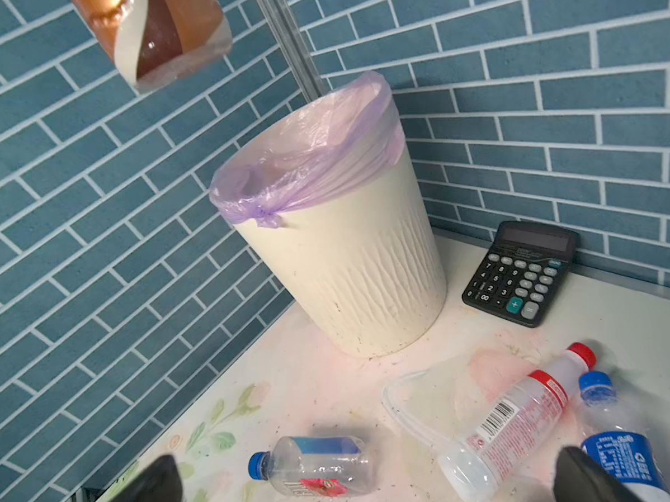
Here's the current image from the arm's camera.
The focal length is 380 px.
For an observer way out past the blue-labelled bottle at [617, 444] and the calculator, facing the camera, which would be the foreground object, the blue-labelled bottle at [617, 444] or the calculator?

the calculator

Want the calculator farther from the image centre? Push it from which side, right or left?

left

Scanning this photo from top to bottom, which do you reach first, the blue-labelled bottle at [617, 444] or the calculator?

the calculator

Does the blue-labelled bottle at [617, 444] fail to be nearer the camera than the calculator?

no

